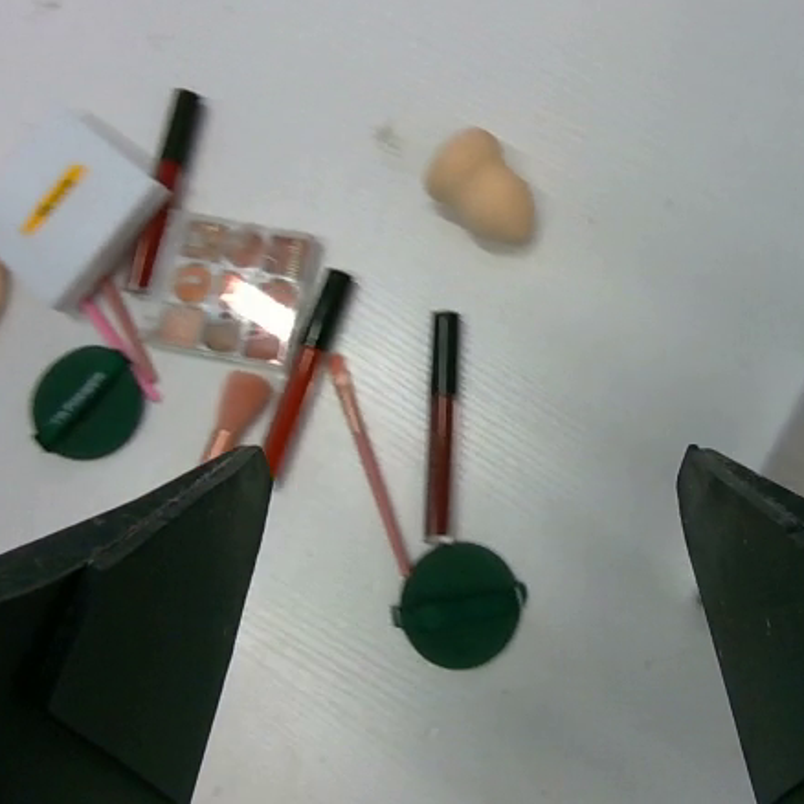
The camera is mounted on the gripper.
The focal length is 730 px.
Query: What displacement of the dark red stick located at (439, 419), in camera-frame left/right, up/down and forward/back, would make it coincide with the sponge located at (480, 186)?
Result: 1.8 cm right, 10.2 cm up and 0.3 cm back
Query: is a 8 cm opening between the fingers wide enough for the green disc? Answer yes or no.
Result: yes
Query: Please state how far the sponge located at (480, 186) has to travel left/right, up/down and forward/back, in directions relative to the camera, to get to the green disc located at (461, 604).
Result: 0.8 cm left, 18.2 cm down and 0.6 cm back
